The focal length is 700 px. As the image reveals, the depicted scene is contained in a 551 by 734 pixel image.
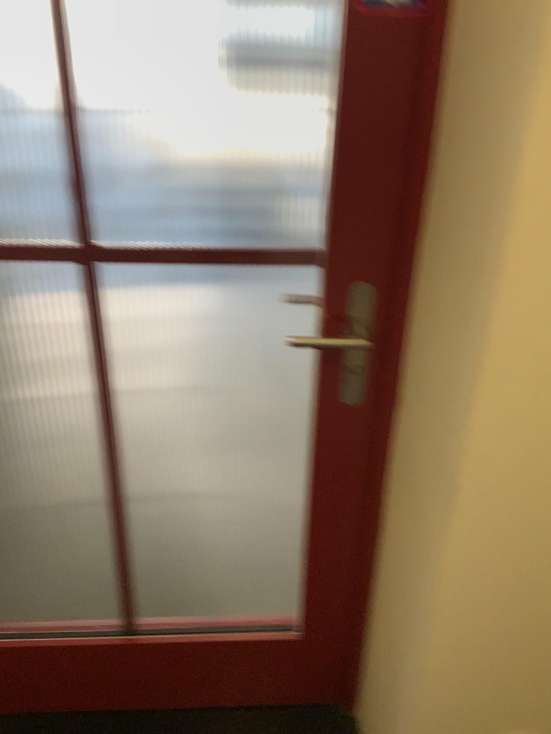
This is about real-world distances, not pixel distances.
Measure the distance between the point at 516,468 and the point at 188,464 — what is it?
5.51 ft

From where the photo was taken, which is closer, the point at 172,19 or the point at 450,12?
the point at 450,12

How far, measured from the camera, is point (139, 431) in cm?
263

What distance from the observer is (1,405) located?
270 centimetres

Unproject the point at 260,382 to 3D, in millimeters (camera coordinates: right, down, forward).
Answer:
(-62, 66, 2932)

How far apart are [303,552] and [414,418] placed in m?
0.50

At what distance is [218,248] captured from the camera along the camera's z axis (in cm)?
115

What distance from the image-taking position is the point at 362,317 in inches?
43.9

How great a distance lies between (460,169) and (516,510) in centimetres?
45

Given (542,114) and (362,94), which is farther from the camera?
(362,94)

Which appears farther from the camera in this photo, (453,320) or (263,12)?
(263,12)

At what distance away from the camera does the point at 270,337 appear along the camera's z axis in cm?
326

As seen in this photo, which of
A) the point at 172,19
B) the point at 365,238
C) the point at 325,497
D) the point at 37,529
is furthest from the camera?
the point at 37,529

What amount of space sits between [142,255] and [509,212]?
0.62m

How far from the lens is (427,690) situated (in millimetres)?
1102

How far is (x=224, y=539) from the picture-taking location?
2112mm

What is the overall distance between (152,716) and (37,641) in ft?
1.08

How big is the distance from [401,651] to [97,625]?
2.44 feet

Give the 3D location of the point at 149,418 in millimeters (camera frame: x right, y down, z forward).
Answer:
(-491, 202, 2705)

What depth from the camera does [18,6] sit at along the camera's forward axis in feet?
3.12

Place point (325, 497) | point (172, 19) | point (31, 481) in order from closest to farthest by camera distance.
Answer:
point (172, 19) → point (325, 497) → point (31, 481)

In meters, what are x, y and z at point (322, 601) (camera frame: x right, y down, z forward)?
(0.10, 0.50, 1.47)

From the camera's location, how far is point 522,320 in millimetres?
779
